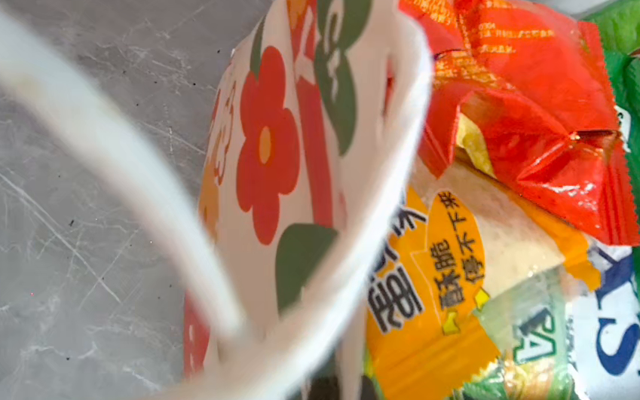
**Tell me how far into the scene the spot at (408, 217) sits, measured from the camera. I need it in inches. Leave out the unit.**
5.0

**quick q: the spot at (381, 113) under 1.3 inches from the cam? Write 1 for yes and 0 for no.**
0

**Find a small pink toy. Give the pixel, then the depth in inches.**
Small pink toy not found.

